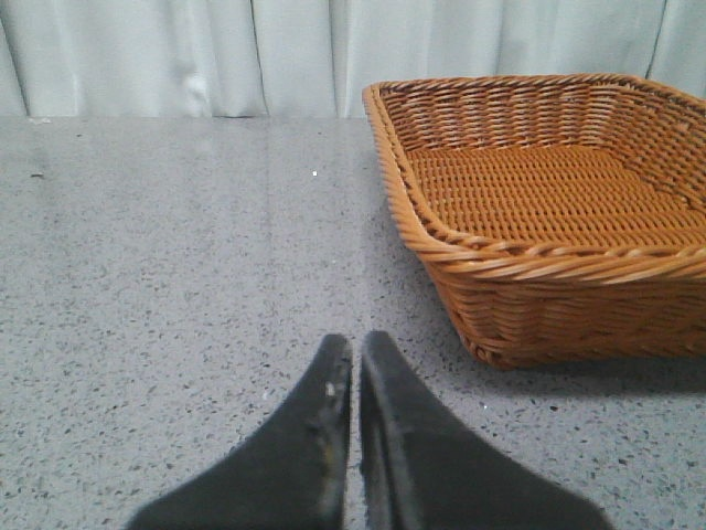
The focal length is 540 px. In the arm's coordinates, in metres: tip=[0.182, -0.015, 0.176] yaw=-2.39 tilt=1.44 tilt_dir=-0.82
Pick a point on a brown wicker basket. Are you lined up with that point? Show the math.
Brown wicker basket: at (547, 193)
Going straight down, the gripper lands: below the image
Gap right in the image ≈ 0.140 m
Gap up in the image ≈ 0.264 m
Image right, in the arm's axes = (cos(yaw), sin(yaw)) = (cos(-2.39), sin(-2.39)) = (-0.731, -0.683)
Image up, in the arm's axes = (-sin(yaw), cos(yaw)) = (0.683, -0.731)
Move = gap right * image right + gap up * image up = 0.140 * (-0.731, -0.683) + 0.264 * (0.683, -0.731) = (0.078, -0.289) m
New position = tip + move = (0.182, -0.015) + (0.078, -0.289) = (0.260, -0.304) m
Length of the move = sqrt(0.078^2 + (-0.289)^2) = 0.299 m
Lined up (within 0.02 m)? 0.299 >= 0.02, so no
